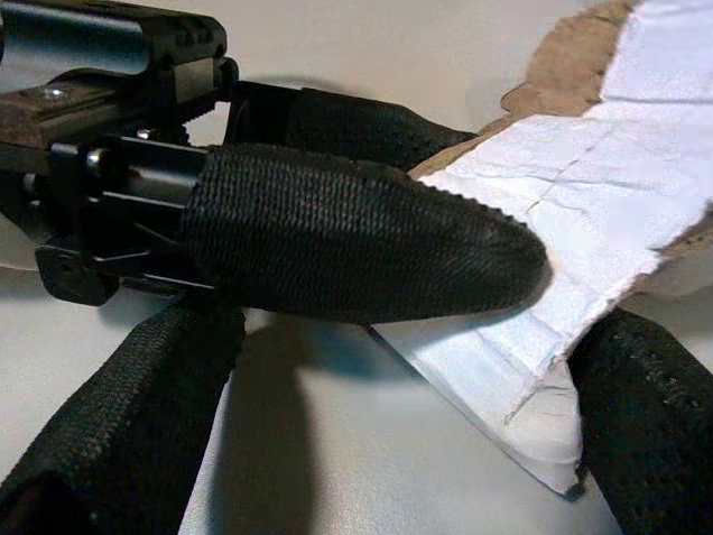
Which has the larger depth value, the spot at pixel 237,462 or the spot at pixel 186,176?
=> The spot at pixel 237,462
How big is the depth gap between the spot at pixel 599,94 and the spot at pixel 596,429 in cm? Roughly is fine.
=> 4 cm
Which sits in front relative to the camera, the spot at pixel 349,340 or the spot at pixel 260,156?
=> The spot at pixel 260,156
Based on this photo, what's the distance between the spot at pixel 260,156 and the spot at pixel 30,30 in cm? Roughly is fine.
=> 5 cm
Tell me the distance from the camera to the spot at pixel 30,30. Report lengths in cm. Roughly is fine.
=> 8 cm
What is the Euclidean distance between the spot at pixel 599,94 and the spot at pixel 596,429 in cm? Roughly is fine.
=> 8 cm
